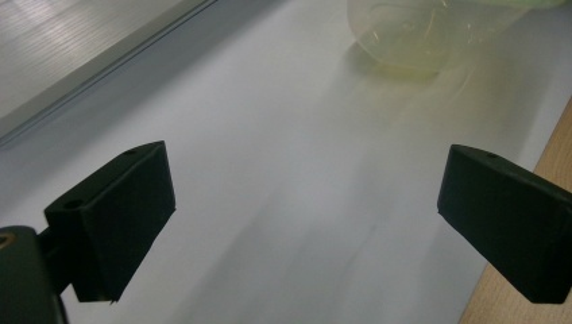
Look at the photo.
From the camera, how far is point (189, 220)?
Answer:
roughly 14cm
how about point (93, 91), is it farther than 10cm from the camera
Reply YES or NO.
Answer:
YES
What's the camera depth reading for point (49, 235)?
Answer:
roughly 6cm
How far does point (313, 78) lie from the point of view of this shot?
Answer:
roughly 19cm
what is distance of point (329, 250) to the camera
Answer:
roughly 13cm
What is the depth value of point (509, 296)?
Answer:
roughly 12cm
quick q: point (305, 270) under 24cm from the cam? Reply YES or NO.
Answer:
YES
